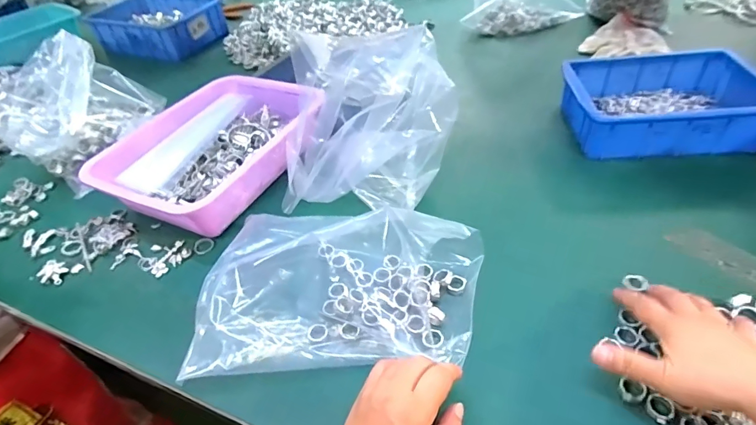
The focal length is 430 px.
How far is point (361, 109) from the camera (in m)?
0.466
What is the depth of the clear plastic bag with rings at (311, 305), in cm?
45.4
